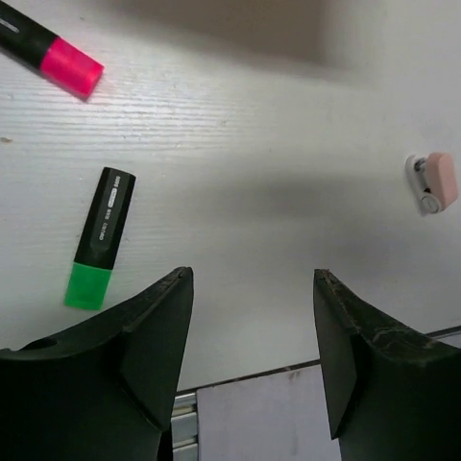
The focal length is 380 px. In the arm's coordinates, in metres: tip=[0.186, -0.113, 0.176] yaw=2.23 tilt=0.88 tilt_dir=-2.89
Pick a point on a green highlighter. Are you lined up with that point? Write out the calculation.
Green highlighter: at (100, 238)
Going straight down, the gripper lands at: (167, 235)
Offset right in the image ≈ -0.051 m
Offset up in the image ≈ 0.001 m
Image right, in the arm's axes = (cos(yaw), sin(yaw)) = (cos(2.23), sin(2.23)) = (-0.612, 0.790)
Image up, in the arm's axes = (-sin(yaw), cos(yaw)) = (-0.790, -0.612)
Move = offset right * image right + offset up * image up = -0.051 * (-0.612, 0.790) + 0.001 * (-0.790, -0.612) = (0.030, -0.041) m
Target = tip + move = (0.186, -0.113) + (0.030, -0.041) = (0.216, -0.154) m
Length of the move = sqrt(0.030^2 + (-0.041)^2) = 0.051 m
Lined up (within 0.02 m)? 0.051 >= 0.02, so no
